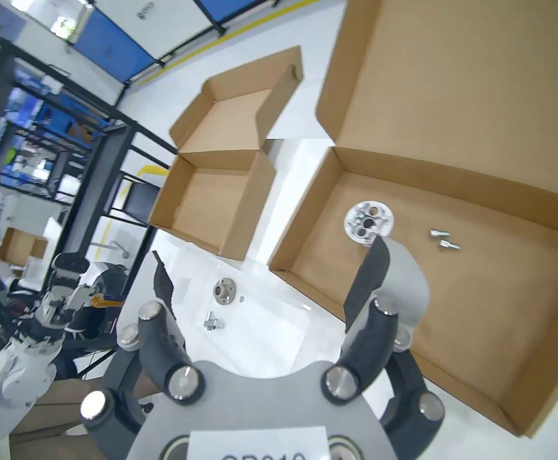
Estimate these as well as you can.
Operator: How far back from the lens is the spot at pixel (134, 83)? Use mm. A rough figure will do. Digits only.
Robot: 3461
Operator: what depth is the spot at pixel (394, 297) at
Use mm. A rough figure will do. Digits only.
Robot: 78
Operator: Compute the depth of the spot at pixel (133, 100) in camera coordinates. Use mm. A rough figure will do. Digits only.
Robot: 3222
Operator: depth from camera for the spot at pixel (265, 31)
Use mm. A rough figure will do. Digits only.
Robot: 1682
